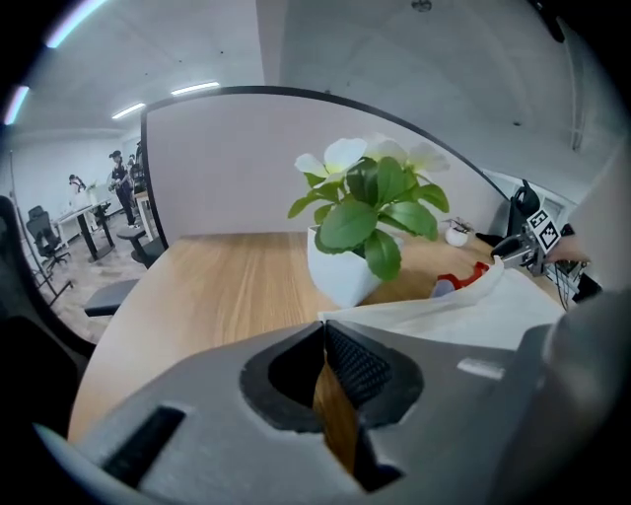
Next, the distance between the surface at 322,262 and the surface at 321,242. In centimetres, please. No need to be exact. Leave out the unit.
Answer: 6
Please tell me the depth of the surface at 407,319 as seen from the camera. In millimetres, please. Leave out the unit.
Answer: 129
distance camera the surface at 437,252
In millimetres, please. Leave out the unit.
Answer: 277
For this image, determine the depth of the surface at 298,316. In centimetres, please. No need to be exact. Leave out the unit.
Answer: 13
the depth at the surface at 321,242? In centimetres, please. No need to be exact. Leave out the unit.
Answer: 8
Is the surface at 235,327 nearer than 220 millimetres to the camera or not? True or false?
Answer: true
